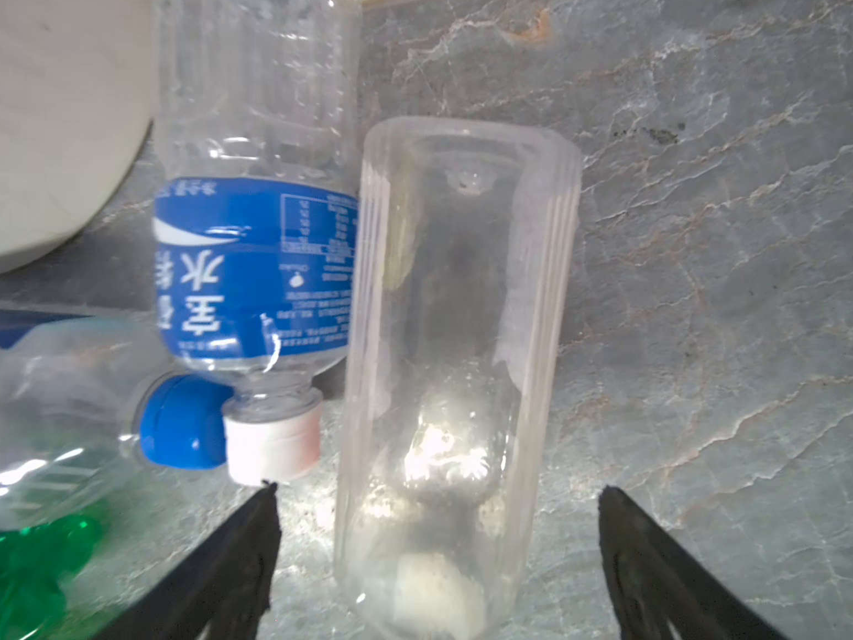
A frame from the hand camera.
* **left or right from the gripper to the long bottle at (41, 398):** Left
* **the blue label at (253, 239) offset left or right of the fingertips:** Left 4.8 cm
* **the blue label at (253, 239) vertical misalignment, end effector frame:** Up 5.5 cm
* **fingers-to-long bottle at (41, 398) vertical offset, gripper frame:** Up 0.7 cm
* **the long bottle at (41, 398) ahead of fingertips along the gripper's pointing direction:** 3.2 cm
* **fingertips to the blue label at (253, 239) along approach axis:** 3.5 cm
